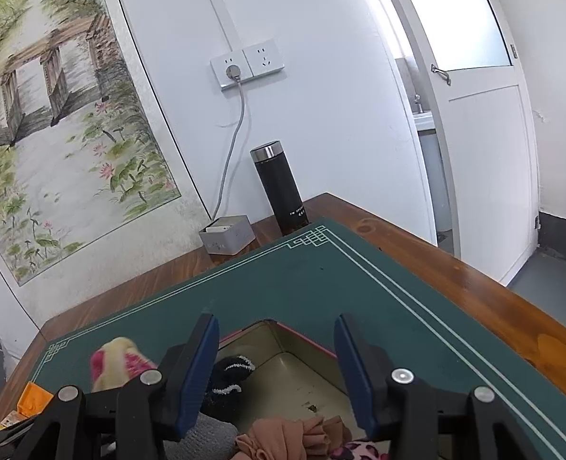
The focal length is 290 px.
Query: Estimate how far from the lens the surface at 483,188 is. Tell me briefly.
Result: It's roughly 84.6 cm from the lens.
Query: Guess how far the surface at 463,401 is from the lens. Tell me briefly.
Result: About 6.3 cm.
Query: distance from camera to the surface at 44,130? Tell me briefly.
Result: It's 56.6 cm away.
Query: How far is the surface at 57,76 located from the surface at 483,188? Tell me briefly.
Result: I'd say 138.0 cm.
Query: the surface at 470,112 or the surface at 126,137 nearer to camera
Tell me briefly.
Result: The nearer one is the surface at 126,137.
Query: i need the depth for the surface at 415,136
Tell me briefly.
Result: Maybe 82.7 cm.
